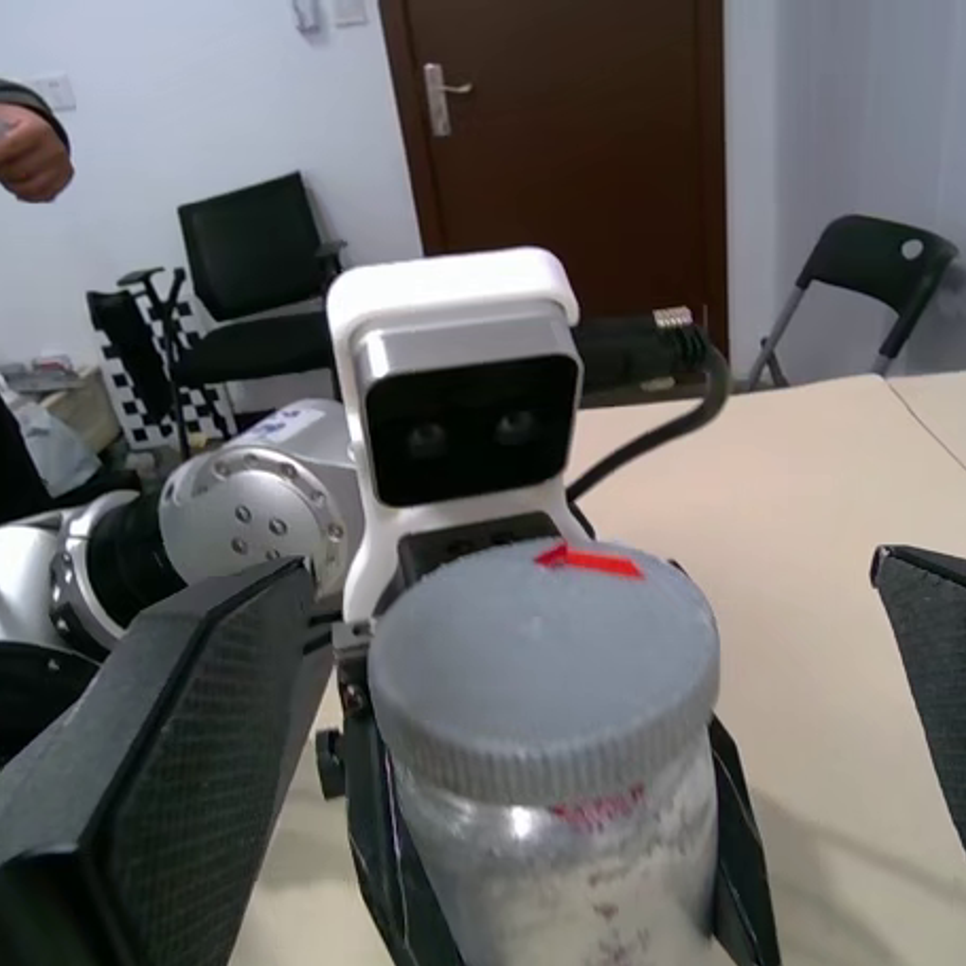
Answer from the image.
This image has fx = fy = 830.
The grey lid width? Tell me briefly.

The grey lid has a width of 1.8in.

